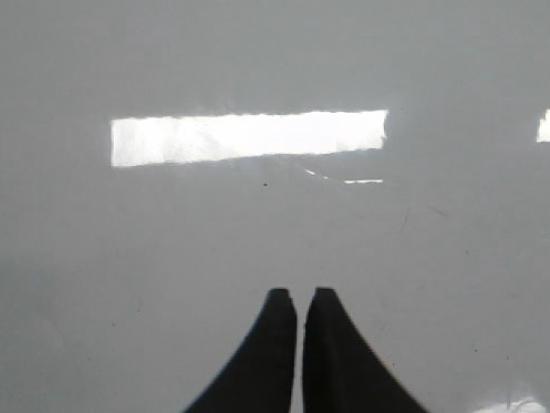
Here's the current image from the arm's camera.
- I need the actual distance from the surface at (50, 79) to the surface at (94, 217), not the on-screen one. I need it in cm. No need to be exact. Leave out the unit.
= 7
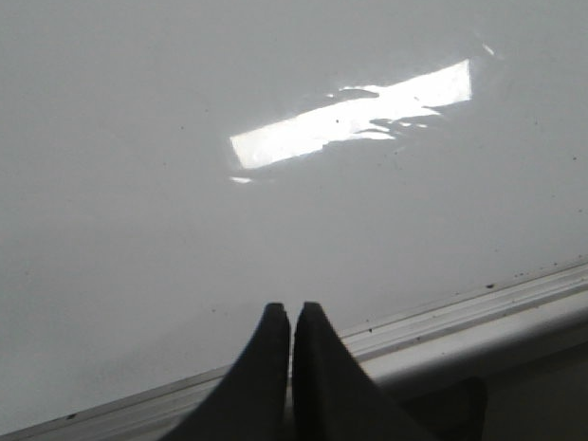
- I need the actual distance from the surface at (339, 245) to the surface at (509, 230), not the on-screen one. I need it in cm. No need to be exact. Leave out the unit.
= 6
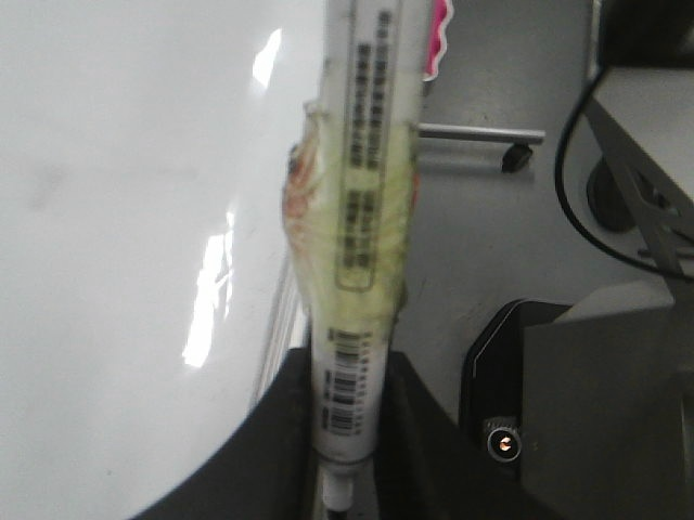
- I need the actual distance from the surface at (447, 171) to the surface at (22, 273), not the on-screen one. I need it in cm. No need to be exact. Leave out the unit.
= 114
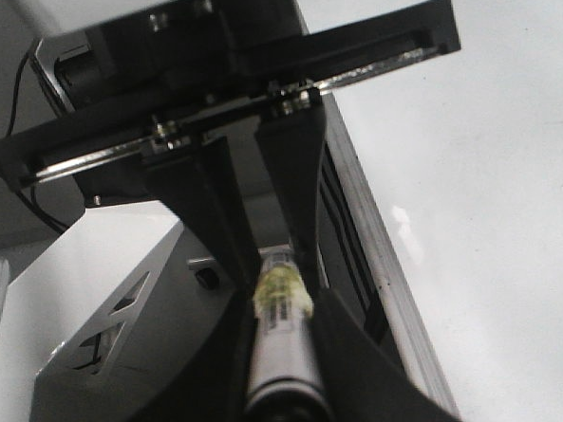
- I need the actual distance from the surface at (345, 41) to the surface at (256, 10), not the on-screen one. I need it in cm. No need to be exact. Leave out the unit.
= 3
